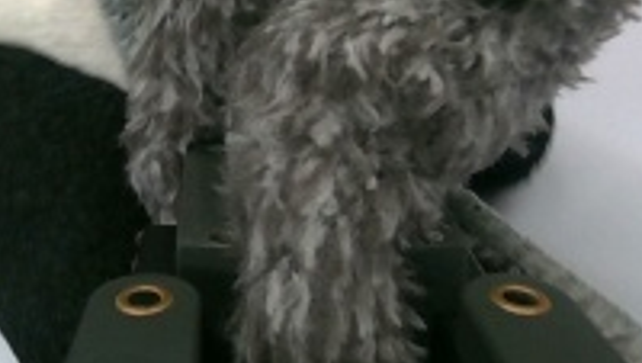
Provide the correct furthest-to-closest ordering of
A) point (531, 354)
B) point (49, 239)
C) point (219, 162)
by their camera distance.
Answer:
point (49, 239), point (219, 162), point (531, 354)

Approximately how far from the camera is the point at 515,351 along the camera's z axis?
6.9cm

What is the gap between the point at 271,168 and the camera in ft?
0.250

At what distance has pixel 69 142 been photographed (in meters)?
0.114

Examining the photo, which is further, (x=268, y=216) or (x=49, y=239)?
(x=49, y=239)

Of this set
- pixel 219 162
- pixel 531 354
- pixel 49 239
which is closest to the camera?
pixel 531 354

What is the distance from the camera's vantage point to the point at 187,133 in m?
0.095

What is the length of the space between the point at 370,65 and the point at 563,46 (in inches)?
0.91

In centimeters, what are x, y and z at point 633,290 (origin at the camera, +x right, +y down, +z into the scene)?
(8.0, 2.8, 19.3)

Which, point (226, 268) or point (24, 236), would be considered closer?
point (226, 268)

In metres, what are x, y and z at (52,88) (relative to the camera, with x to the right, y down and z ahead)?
(-0.047, -0.016, 0.118)

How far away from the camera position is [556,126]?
0.218 m

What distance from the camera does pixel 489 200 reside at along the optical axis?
0.704ft

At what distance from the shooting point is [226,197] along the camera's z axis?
82 millimetres

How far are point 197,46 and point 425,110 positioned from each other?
33 millimetres

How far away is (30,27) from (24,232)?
3.9cm

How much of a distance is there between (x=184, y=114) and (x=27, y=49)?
5.2 cm

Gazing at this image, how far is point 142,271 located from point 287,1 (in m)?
0.037

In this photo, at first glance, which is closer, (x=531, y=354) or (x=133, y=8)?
(x=531, y=354)

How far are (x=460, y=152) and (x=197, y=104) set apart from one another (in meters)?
0.035

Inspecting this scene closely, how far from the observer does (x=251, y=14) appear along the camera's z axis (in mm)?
90

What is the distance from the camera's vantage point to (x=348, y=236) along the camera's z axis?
0.245ft

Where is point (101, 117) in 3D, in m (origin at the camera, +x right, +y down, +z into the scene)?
(-0.038, -0.011, 0.115)
